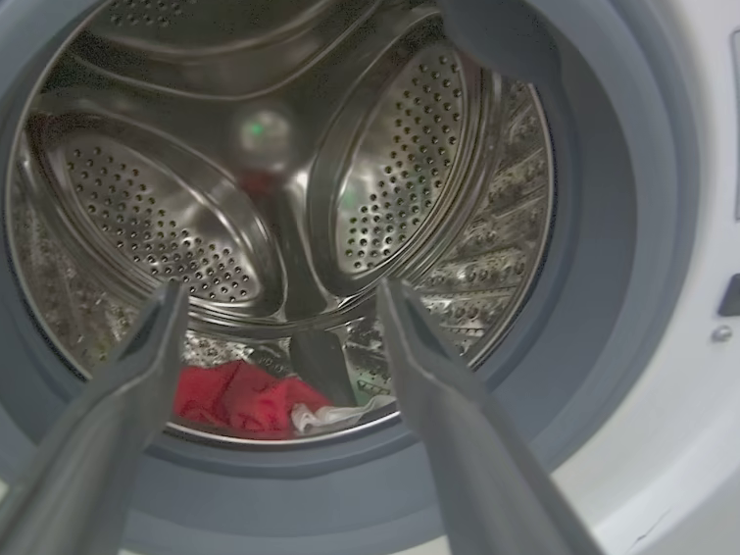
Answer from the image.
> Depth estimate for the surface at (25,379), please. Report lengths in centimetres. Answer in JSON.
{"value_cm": 22.5}
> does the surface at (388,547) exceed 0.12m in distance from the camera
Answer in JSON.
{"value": true}
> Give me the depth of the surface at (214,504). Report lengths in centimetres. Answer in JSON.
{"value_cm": 28.5}
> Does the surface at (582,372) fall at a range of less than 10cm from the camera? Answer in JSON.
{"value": false}
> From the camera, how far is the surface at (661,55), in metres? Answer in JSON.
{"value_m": 0.184}
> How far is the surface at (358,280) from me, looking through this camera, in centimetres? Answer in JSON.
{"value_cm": 67.1}
